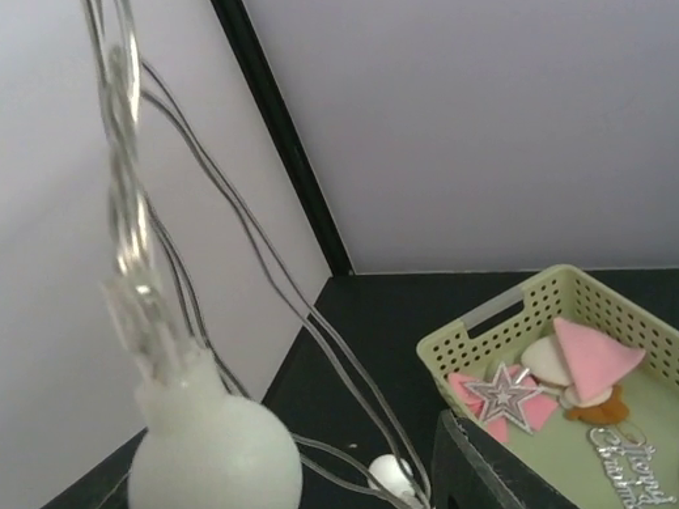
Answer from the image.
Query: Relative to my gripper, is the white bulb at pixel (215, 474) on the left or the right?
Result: left
